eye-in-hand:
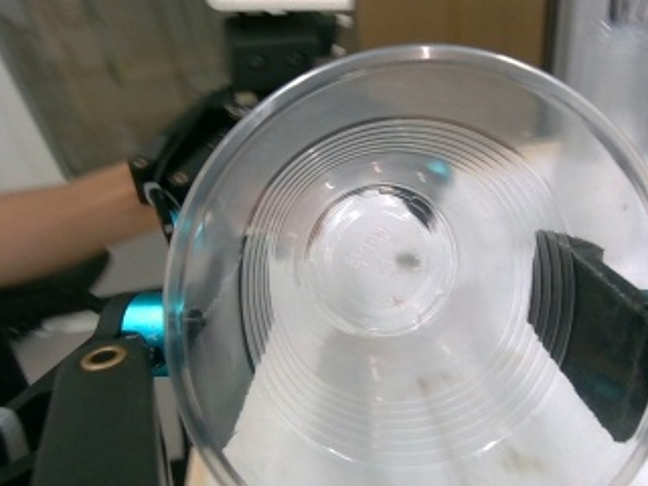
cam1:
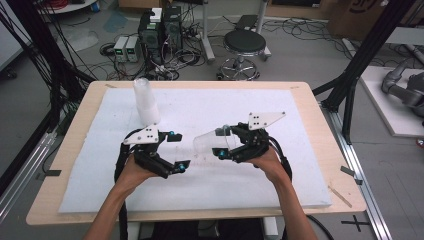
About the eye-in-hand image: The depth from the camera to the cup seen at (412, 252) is 4.9 inches.
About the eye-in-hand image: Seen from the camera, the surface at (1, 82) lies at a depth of 84.8 inches.
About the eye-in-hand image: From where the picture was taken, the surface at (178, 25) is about 89.6 inches away.
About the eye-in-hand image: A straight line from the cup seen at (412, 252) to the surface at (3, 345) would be 20.2 inches long.
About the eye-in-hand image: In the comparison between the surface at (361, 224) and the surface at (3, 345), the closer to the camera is the surface at (361, 224).
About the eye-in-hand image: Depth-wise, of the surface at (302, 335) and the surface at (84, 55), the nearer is the surface at (302, 335).
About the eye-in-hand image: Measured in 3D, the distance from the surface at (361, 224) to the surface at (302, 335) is 1.4 inches.
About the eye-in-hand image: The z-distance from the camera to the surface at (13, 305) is 16.7 inches.
